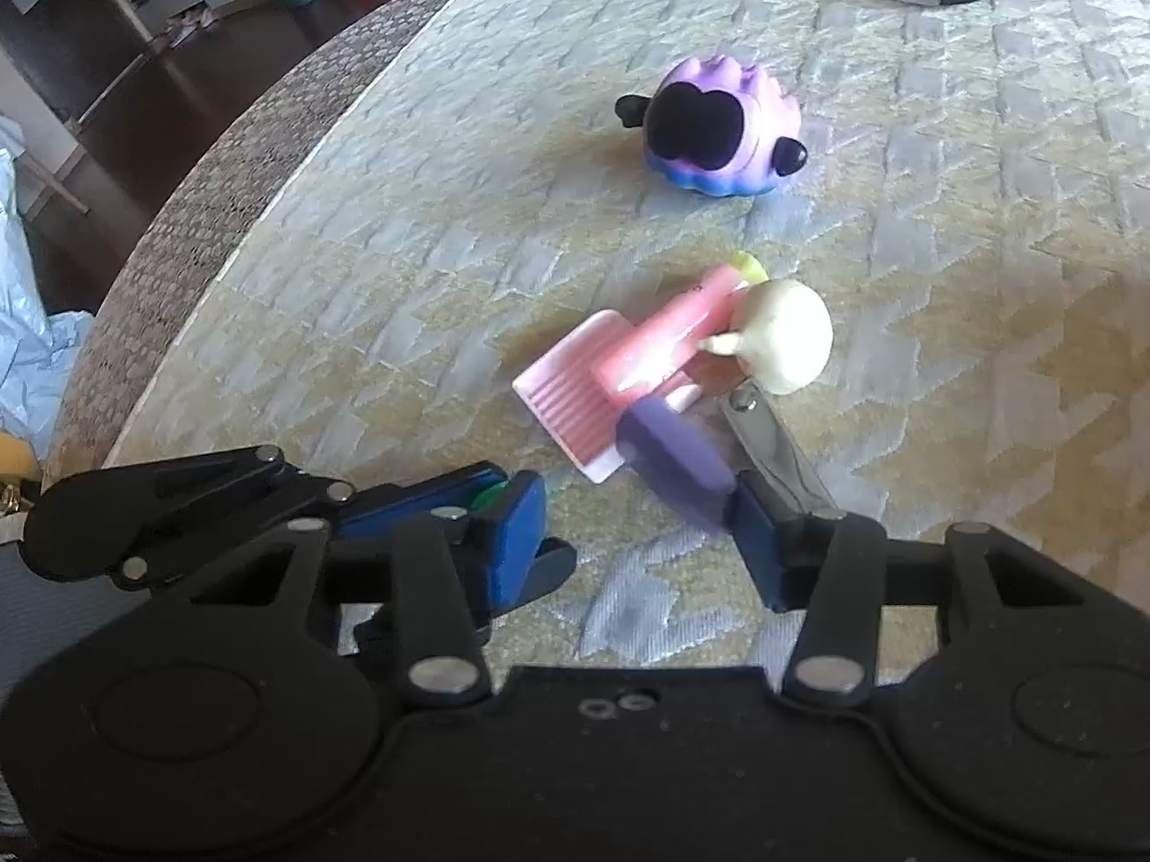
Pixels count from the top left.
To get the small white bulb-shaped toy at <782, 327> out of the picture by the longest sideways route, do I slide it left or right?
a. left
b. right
a
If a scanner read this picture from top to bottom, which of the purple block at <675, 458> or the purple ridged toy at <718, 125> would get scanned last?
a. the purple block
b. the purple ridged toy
a
